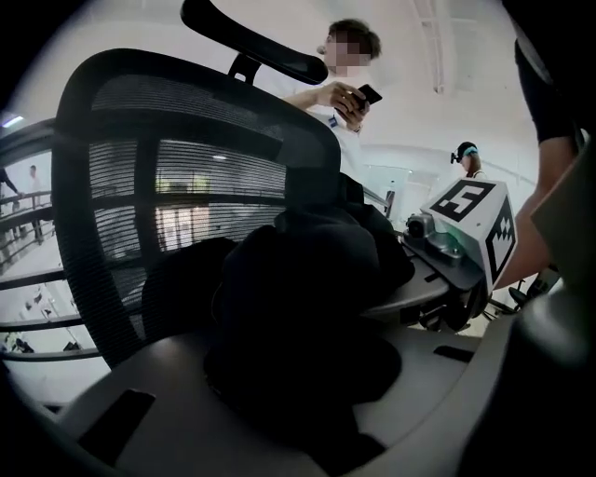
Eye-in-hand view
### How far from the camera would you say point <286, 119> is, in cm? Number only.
26.1

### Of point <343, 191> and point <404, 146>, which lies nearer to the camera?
point <343, 191>

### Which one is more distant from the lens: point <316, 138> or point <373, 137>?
point <373, 137>

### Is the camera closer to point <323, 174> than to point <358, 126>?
yep

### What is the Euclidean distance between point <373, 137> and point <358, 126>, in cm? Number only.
284.1

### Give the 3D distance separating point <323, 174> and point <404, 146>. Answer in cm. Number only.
305.1

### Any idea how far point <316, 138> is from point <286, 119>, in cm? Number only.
9.6

